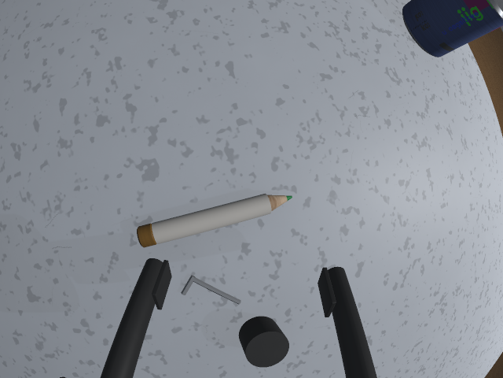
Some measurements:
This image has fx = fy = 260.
Query: What lateral and vertical jog brings the TCP onto the line toward the hex key?
Result: Left 0.023 metres, then down 0.027 metres
Query: What lateral and vertical jog brings the TCP onto the line toward the marker?
Result: Left 0.021 metres, then up 0.017 metres
Query: What lateral and vertical jog brings the TCP onto the line toward the cap?
Result: Right 0.011 metres, then down 0.048 metres
Query: What lateral and vertical jog brings the TCP onto the line toward the can?
Result: Right 0.193 metres, then up 0.165 metres
Query: What lateral and vertical jog brings the TCP onto the line toward the point at (457, 176)?
Result: Right 0.224 metres, then up 0.009 metres
